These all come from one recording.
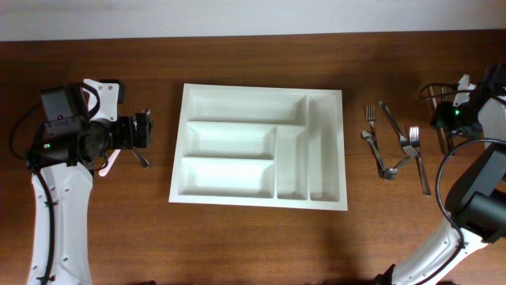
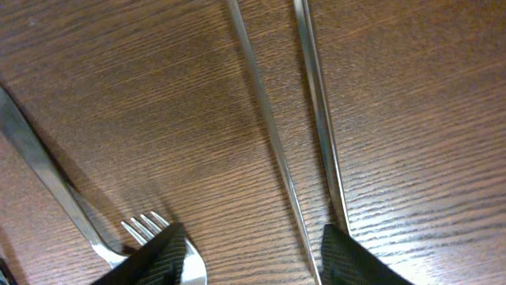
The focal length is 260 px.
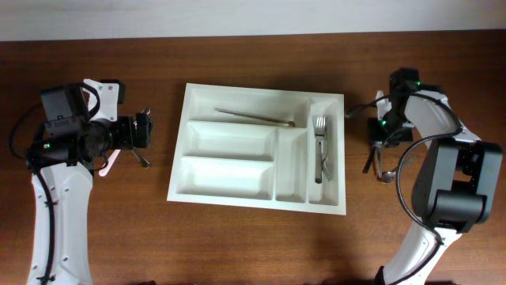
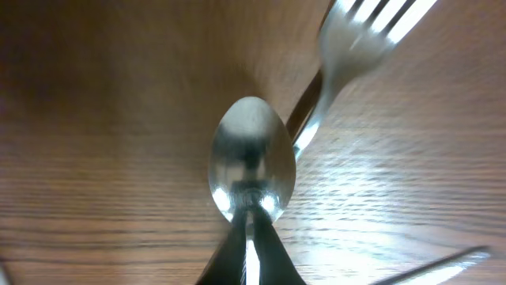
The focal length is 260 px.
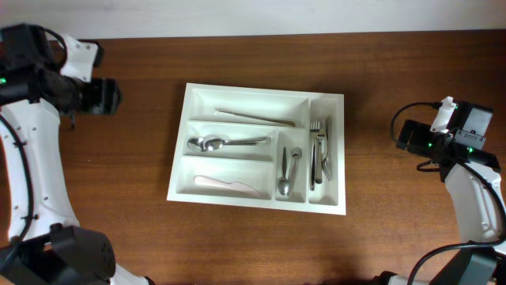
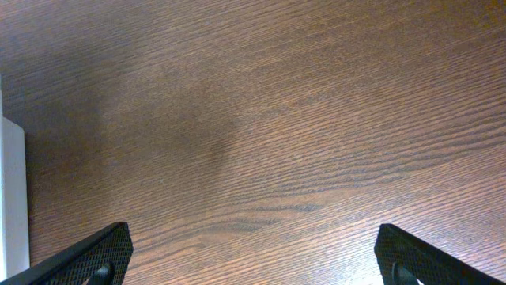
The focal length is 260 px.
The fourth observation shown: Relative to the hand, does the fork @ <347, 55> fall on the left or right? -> right
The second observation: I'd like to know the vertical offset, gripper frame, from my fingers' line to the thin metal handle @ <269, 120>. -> 0.023 metres up
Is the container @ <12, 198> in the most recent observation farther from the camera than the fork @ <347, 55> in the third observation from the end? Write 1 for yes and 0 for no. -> 1
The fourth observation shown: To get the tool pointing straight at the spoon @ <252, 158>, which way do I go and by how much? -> 0.001 metres right; 0.032 metres up
